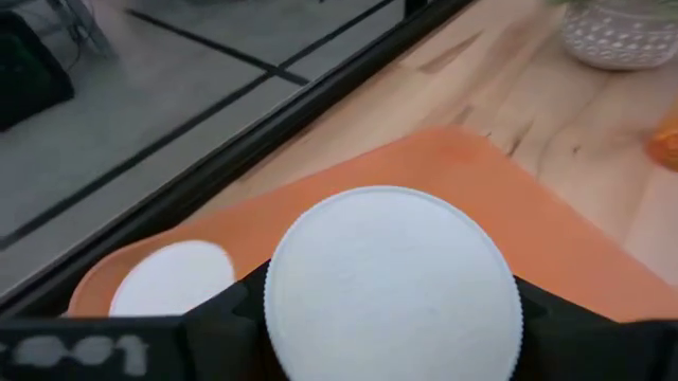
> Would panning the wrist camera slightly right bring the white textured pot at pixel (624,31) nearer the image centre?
yes
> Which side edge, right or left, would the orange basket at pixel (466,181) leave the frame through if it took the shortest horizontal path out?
right
